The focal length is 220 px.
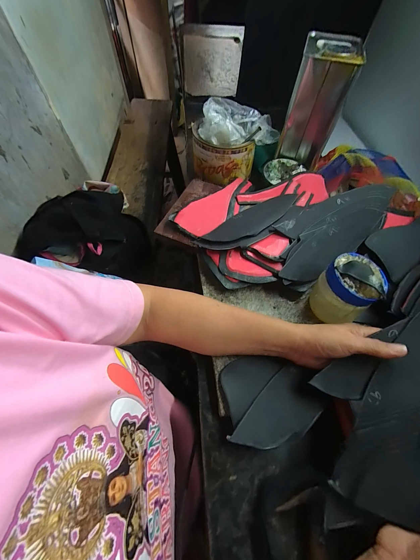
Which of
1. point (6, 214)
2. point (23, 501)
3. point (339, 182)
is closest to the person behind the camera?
point (23, 501)

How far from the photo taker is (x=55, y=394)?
0.177 m

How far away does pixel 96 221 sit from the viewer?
0.586 meters

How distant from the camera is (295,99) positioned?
0.438 meters

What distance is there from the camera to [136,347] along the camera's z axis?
387 mm

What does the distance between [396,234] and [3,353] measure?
546 mm

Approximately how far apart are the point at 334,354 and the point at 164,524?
0.286 m

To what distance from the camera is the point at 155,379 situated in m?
0.360

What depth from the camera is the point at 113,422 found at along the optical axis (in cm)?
21.9

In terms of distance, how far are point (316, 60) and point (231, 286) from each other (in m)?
0.436

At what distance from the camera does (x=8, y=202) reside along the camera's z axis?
22.58 inches

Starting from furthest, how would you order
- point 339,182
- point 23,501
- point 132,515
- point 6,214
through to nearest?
point 6,214
point 339,182
point 132,515
point 23,501

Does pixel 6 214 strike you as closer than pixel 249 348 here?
No

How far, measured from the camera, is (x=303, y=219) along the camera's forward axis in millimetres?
400

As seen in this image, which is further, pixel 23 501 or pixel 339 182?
pixel 339 182

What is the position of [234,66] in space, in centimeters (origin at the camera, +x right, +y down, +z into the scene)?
(9.4, -80.4, 82.3)

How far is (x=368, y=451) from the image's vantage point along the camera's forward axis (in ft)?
0.747

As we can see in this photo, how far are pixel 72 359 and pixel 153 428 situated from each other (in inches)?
5.84

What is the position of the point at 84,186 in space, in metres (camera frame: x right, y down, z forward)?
(-0.417, -0.310, 0.727)

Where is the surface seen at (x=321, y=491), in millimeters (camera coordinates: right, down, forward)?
(127, 242, 250)

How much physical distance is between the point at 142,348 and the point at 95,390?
185 millimetres

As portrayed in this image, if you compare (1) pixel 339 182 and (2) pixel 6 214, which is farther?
(2) pixel 6 214

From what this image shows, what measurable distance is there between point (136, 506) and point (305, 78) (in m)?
0.683
